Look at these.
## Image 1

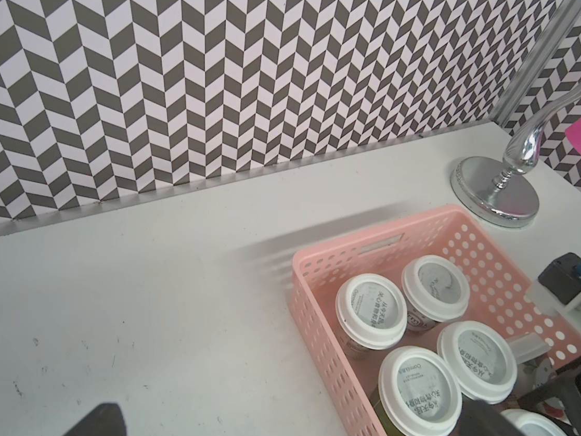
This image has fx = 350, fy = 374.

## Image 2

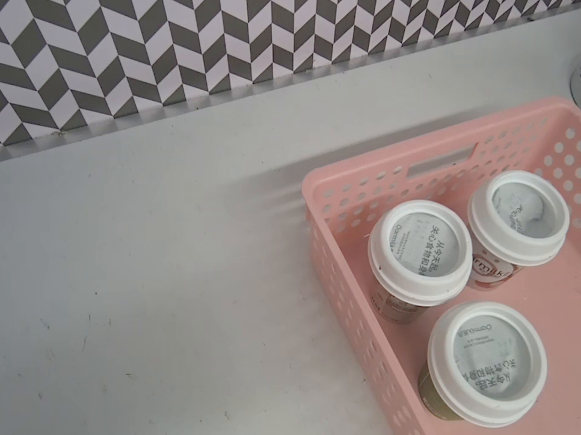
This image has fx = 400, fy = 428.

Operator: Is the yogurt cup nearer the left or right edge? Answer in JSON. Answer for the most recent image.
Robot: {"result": "right"}
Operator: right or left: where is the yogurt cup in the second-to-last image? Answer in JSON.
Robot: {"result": "right"}
